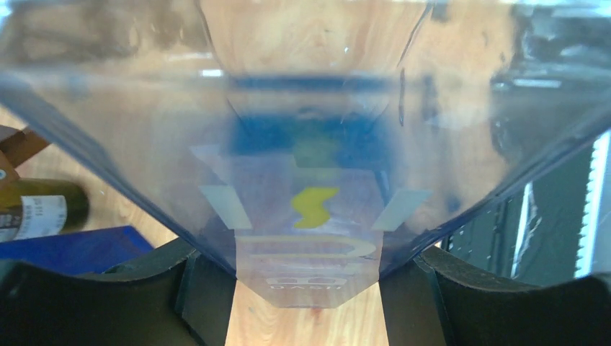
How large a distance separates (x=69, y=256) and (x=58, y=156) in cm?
20.0

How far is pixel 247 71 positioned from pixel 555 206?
0.365 m

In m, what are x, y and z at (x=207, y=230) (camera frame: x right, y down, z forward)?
(-0.026, 0.013, 0.077)

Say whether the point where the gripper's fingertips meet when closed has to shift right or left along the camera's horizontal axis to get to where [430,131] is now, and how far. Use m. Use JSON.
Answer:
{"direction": "right", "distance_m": 0.020}

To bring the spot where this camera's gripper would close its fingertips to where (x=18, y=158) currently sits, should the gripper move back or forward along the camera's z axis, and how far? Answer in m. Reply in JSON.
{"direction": "forward", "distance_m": 0.092}

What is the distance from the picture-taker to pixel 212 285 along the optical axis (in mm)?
103

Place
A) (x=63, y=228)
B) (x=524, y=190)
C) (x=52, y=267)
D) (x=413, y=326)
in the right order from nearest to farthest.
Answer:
(x=413, y=326)
(x=52, y=267)
(x=524, y=190)
(x=63, y=228)

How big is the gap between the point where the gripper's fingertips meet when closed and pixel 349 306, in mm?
226

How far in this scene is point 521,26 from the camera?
1.77 inches

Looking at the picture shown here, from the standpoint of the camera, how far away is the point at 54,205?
34.3 cm

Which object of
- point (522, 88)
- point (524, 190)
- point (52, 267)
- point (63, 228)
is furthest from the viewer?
point (63, 228)

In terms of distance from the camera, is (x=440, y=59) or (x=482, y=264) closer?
(x=440, y=59)

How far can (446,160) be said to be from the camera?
5.3 centimetres

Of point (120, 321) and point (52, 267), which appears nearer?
point (120, 321)

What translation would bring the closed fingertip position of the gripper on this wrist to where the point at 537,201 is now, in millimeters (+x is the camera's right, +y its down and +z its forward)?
(228, 7, 159)

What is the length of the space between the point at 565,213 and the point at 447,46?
351mm

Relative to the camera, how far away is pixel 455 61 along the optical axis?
45 mm

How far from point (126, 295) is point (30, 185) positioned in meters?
0.380

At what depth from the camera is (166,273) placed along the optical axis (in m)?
0.071

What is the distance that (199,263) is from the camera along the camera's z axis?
90 mm

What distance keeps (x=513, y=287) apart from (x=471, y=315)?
14 mm

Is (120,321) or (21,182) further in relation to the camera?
(21,182)

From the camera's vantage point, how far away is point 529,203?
0.309 metres

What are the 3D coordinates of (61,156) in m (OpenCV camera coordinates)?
(-0.328, -0.027, 0.404)

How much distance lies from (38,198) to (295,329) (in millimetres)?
309

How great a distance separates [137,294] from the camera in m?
0.059

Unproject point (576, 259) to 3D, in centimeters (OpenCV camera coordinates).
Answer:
(25.9, 8.2, 30.0)
